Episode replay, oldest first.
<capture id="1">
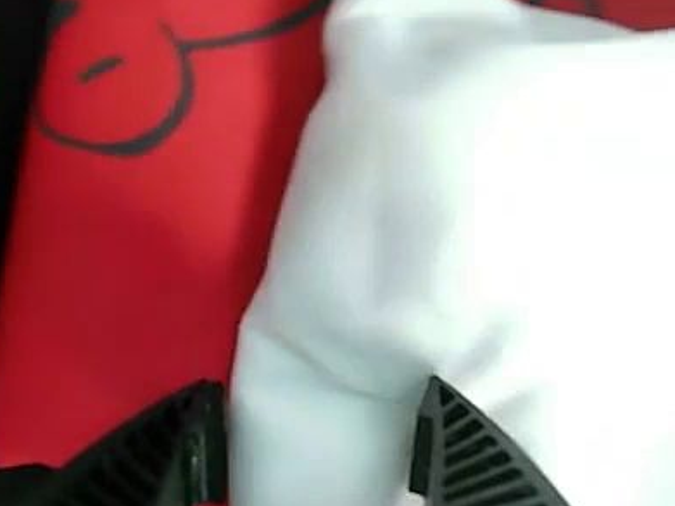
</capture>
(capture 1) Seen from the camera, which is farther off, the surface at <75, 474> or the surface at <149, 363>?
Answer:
The surface at <149, 363>
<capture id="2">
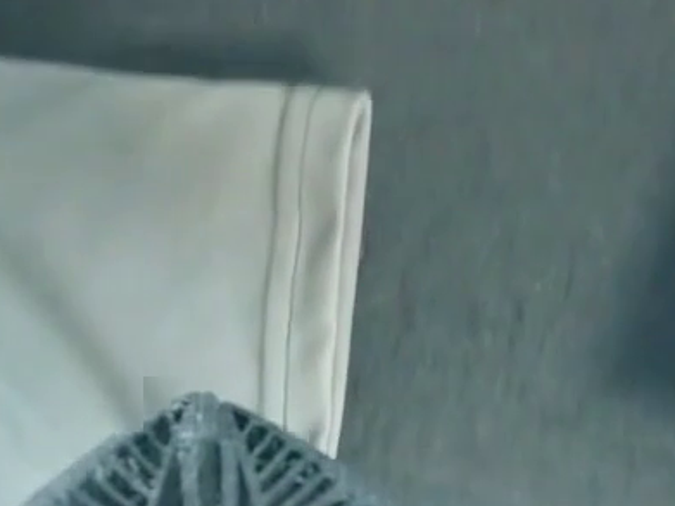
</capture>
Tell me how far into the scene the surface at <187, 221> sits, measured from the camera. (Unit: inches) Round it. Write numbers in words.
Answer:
Nine inches
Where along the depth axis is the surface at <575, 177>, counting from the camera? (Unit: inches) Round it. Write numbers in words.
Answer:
Nine inches
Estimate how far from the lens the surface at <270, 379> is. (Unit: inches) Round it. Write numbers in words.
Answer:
Eight inches
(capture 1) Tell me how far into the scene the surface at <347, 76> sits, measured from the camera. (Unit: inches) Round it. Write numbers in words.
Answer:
Five inches
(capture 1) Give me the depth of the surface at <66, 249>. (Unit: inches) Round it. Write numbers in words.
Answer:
Five inches
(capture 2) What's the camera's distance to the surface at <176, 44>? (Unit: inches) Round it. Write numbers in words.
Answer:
Nine inches
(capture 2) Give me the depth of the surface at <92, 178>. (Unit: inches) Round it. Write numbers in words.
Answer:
Nine inches
